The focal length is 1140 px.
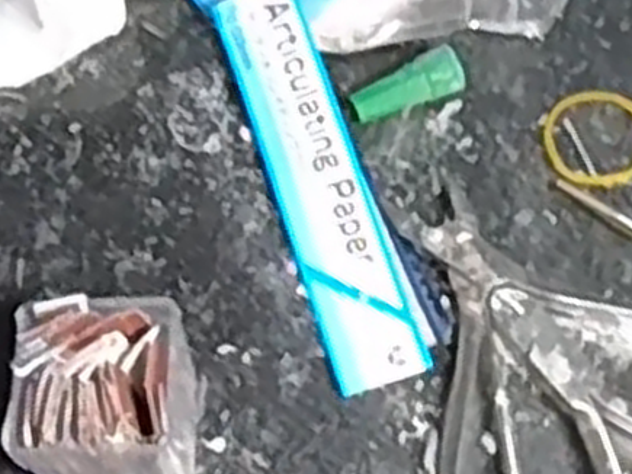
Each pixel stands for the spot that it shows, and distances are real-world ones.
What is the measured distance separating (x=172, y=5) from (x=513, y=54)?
10.4 cm

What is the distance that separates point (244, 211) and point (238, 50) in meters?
0.046

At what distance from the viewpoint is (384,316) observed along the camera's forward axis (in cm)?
30.0

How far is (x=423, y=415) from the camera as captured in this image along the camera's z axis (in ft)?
0.955

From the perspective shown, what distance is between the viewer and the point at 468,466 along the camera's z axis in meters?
0.287

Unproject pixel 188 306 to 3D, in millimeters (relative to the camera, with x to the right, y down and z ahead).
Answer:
(-34, 18, 304)

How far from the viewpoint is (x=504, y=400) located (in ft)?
0.947

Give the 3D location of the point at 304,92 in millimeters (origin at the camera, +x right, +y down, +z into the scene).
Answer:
(-3, -41, 321)

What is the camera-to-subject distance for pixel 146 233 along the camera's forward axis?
0.313m

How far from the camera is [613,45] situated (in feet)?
1.122

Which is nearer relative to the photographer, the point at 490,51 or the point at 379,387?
the point at 379,387

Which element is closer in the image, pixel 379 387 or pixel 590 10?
pixel 379 387

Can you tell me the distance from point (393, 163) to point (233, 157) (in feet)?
0.148

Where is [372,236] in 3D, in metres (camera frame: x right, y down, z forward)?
(0.015, 0.000, 0.309)

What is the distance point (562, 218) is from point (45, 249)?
0.466 feet

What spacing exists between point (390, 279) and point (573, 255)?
0.170ft

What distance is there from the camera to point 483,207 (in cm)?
31.8

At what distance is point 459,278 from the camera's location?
0.302 meters

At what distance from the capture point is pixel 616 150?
12.84 inches

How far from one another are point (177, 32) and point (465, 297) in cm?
11.9
